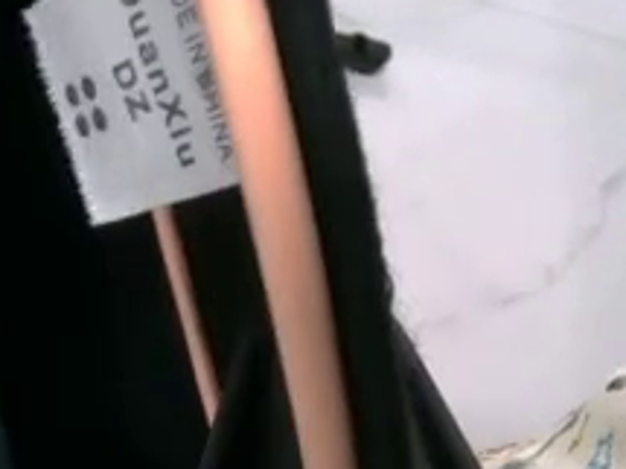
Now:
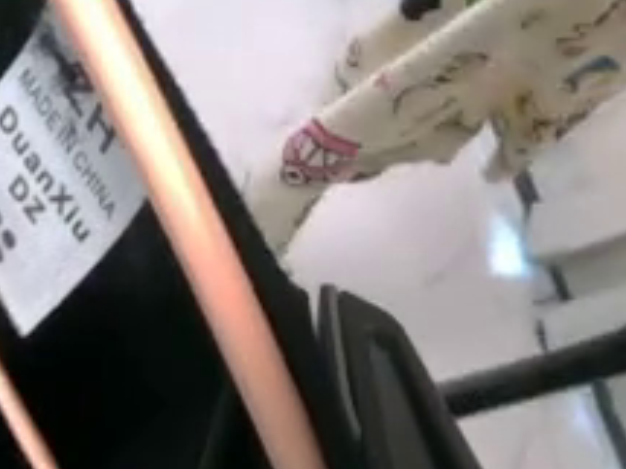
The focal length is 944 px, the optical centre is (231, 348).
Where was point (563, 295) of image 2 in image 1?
out of view
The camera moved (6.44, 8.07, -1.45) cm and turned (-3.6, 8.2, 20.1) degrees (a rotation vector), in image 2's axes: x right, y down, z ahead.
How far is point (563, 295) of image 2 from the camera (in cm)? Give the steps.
In image 1: out of view, so can't triangulate
Depth by eye: about 144.1 cm
